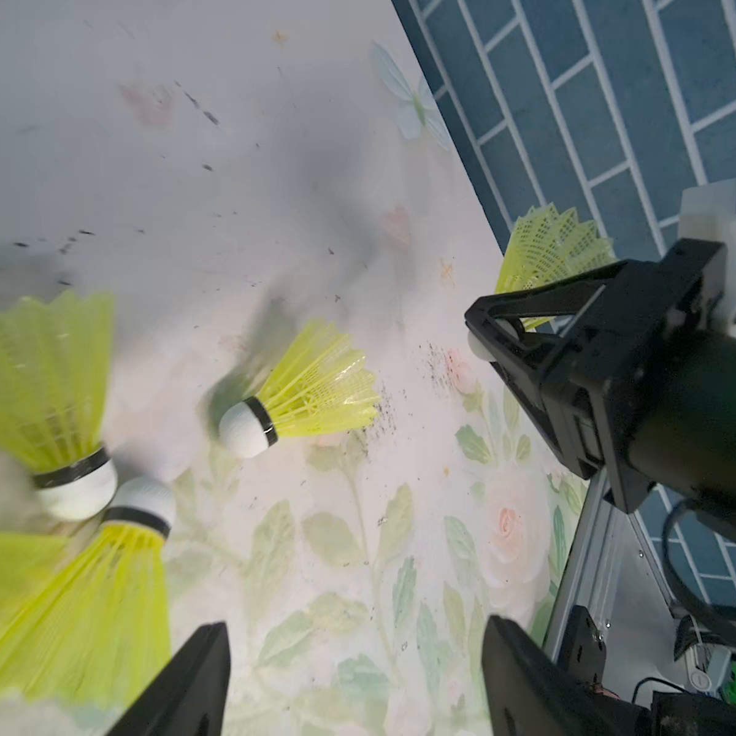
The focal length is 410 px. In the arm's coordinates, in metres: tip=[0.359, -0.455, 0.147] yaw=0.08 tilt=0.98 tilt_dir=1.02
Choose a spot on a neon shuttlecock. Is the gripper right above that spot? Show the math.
Neon shuttlecock: pixel (35, 400)
Spot straight below the gripper: (171, 574)
Error right in the image ≈ -0.062 m
Error up in the image ≈ 0.059 m
Image right, in the arm's axes = (cos(yaw), sin(yaw)) = (cos(0.08), sin(0.08)) = (0.997, 0.080)
Image up, in the arm's axes = (-sin(yaw), cos(yaw)) = (-0.080, 0.997)
Move = error right · image right + error up · image up = -0.062 · (0.997, 0.080) + 0.059 · (-0.080, 0.997) = (-0.067, 0.054) m
Target = tip + move = (0.359, -0.455) + (-0.067, 0.054) = (0.292, -0.401) m
Distance to move = √((-0.067)² + 0.054²) = 0.086 m
Lined up (within 0.02 m)? 0.086 ≥ 0.02, so no
